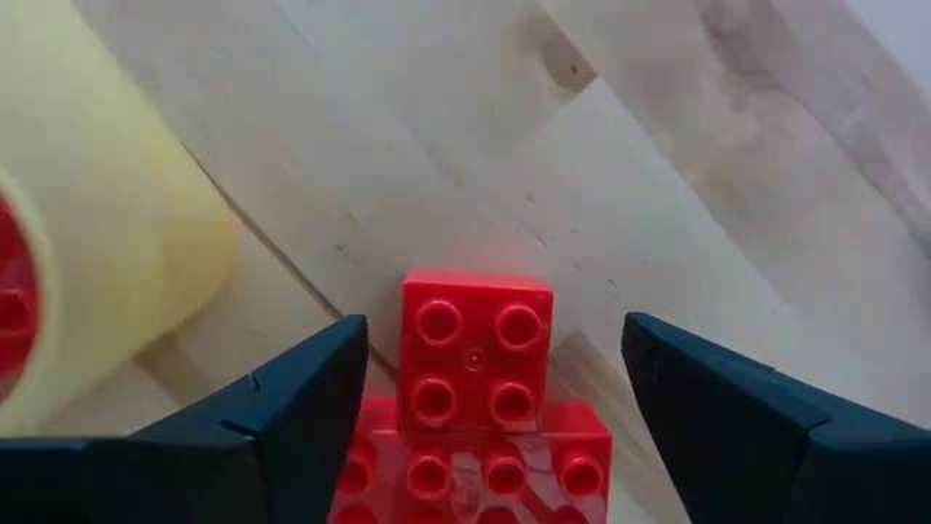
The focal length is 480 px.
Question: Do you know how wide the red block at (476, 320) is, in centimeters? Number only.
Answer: 3.1

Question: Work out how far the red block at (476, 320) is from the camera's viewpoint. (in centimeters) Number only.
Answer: 10.0

